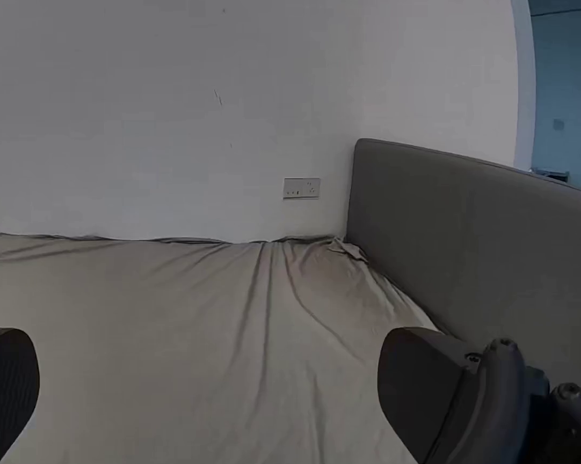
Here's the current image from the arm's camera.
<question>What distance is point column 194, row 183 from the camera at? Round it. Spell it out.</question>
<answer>one hundred twenty-seven centimetres</answer>
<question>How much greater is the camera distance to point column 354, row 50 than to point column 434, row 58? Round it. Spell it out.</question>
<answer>thirty-eight centimetres</answer>
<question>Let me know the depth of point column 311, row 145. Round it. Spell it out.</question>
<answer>one hundred thirty-seven centimetres</answer>
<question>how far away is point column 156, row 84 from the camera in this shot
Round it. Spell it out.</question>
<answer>one hundred six centimetres</answer>
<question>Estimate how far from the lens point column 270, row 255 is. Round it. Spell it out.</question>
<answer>one hundred thirty-three centimetres</answer>
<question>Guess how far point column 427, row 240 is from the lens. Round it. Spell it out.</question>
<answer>ninety-seven centimetres</answer>
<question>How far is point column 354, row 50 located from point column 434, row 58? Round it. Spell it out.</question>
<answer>fifty centimetres</answer>
